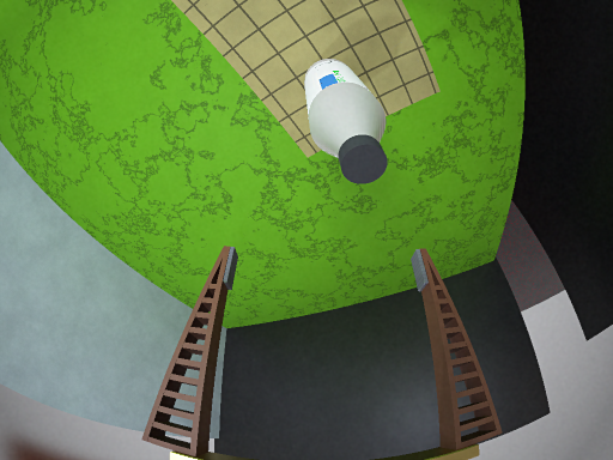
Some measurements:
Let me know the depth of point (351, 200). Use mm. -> roughly 438 millimeters
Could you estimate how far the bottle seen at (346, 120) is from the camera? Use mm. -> roughly 163 millimeters
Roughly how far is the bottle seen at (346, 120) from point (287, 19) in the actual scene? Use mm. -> roughly 181 millimeters
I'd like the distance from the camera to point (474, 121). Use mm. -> roughly 318 millimeters
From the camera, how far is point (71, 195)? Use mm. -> roughly 381 millimeters
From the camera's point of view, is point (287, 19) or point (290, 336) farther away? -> point (290, 336)
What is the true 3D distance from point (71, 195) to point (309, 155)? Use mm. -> roughly 504 millimeters
